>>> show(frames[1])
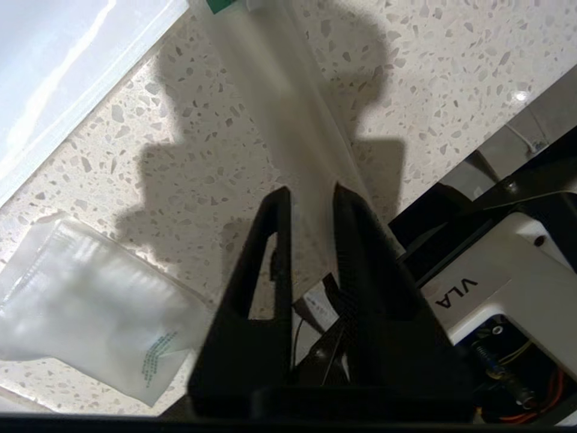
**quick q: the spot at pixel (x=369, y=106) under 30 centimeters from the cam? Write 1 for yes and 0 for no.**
1

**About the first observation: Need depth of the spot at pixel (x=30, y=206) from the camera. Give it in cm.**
The spot at pixel (x=30, y=206) has a depth from the camera of 15.8 centimeters.

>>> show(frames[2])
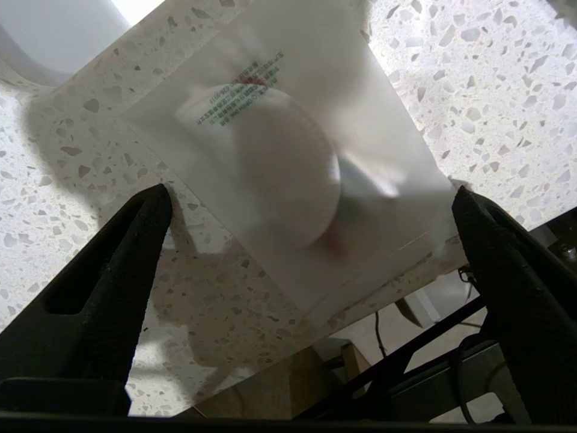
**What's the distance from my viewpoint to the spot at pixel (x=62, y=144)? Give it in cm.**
Relative to the camera, the spot at pixel (x=62, y=144) sits at a depth of 11.8 centimeters.

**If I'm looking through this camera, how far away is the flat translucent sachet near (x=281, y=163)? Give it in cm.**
The flat translucent sachet near (x=281, y=163) is at a depth of 11.6 centimeters.

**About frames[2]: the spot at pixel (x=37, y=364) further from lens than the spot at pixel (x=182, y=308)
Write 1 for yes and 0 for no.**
0

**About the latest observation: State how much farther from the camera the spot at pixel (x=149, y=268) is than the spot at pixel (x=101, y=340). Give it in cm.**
The extra depth of the spot at pixel (x=149, y=268) over the spot at pixel (x=101, y=340) is 3.1 centimeters.

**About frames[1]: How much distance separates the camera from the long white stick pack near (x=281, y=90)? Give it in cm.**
The long white stick pack near (x=281, y=90) has a depth from the camera of 15.1 centimeters.

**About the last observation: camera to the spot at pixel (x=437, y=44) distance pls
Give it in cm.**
The picture puts the spot at pixel (x=437, y=44) at a depth of 11.1 centimeters.

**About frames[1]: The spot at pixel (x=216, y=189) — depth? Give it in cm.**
Looking through the camera, the spot at pixel (x=216, y=189) is about 17.0 centimeters away.

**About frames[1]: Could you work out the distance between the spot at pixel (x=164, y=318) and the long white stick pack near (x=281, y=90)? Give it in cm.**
Between the spot at pixel (x=164, y=318) and the long white stick pack near (x=281, y=90), the distance is 11.1 centimeters.

